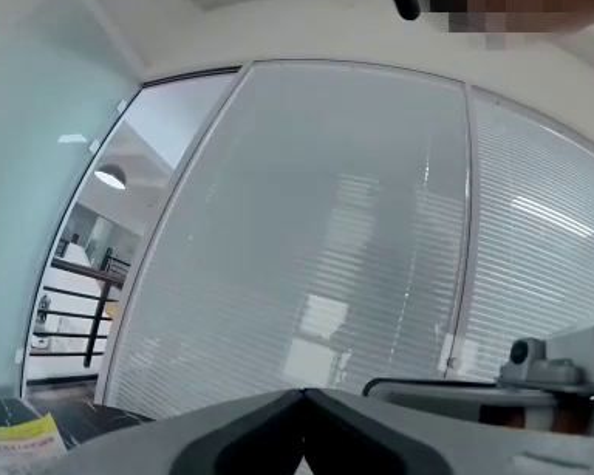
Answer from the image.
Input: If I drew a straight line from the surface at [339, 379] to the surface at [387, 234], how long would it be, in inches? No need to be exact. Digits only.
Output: 18
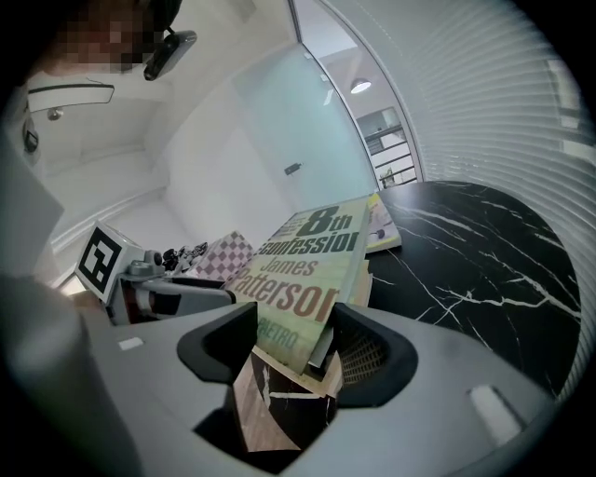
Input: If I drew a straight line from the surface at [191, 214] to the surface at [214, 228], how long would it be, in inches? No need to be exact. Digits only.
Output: 22
